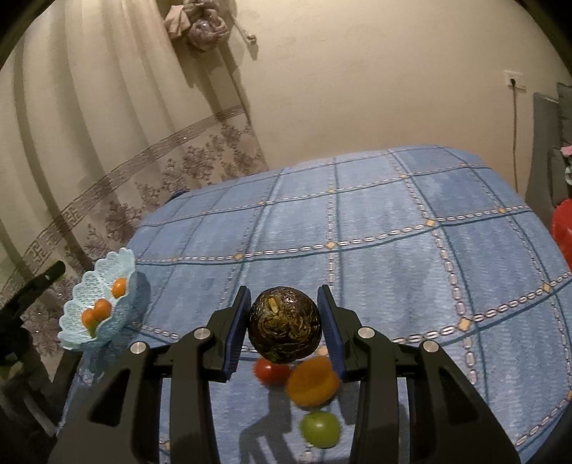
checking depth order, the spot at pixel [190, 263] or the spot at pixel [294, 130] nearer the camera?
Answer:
the spot at pixel [190, 263]
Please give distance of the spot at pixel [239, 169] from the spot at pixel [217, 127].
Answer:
approx. 257 mm
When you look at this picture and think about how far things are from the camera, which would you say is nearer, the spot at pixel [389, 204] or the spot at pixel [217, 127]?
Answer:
the spot at pixel [389, 204]
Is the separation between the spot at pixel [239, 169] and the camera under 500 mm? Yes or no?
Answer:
no
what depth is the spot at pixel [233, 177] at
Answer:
approx. 1057 mm
